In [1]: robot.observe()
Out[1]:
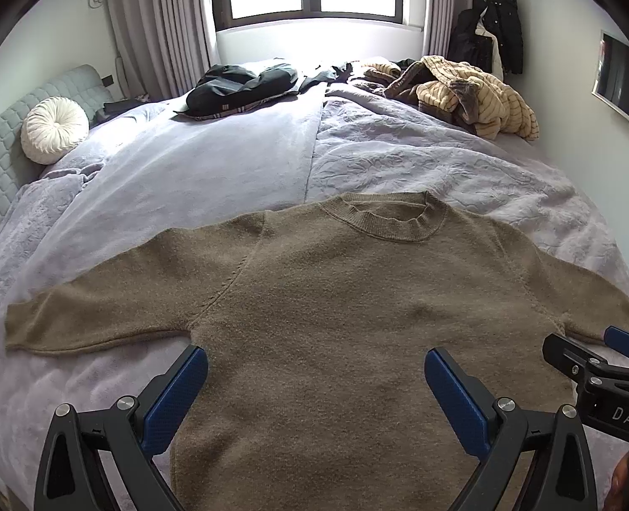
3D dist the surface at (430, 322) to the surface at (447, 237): 130 mm
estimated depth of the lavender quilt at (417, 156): 406 mm
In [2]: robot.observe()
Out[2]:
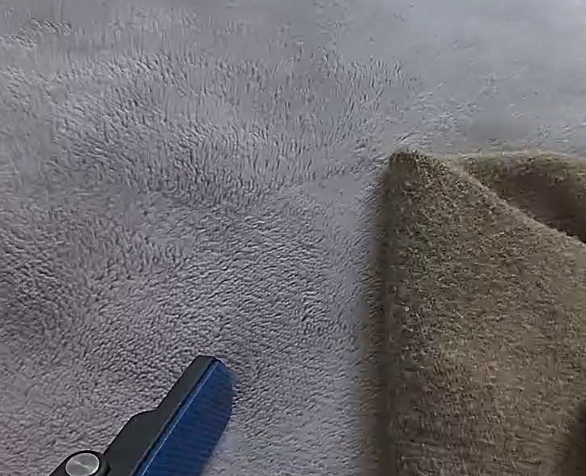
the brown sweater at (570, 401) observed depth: 107 mm
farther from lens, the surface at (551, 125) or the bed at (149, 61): The surface at (551, 125)
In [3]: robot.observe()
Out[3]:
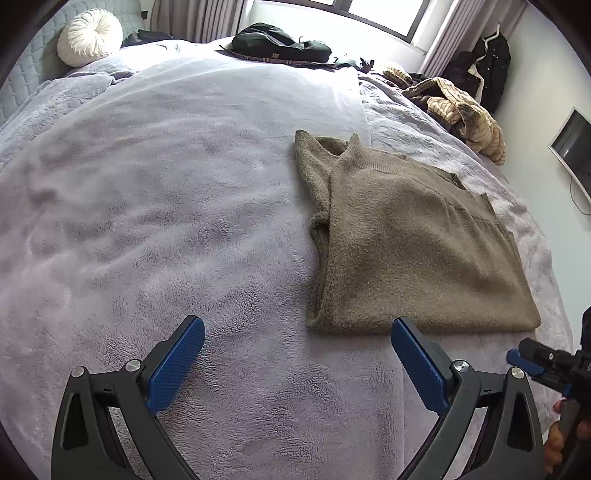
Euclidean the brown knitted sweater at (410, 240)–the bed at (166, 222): 224 mm
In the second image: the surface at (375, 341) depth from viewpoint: 122 mm
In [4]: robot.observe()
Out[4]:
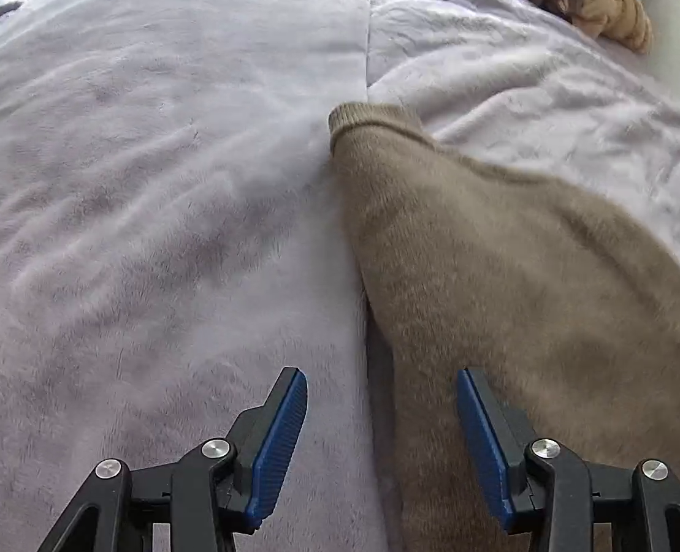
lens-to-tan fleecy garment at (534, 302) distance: 148 mm
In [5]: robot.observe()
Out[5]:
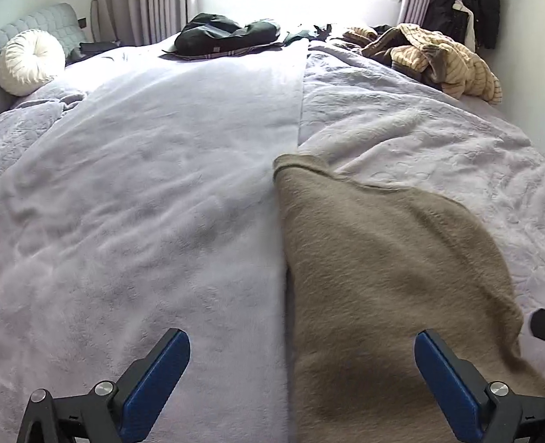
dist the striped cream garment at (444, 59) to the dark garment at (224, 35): 658 mm
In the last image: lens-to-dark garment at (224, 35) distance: 709 mm
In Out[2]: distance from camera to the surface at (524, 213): 145 mm
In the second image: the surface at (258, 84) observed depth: 145 mm
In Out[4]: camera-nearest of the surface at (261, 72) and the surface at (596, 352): The surface at (596, 352)
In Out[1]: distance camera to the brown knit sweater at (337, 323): 230 mm
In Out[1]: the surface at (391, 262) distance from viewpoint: 277 mm
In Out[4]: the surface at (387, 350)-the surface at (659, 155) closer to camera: The surface at (387, 350)
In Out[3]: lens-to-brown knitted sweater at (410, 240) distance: 214 mm
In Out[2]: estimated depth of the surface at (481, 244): 127 mm
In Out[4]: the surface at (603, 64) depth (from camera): 401 mm
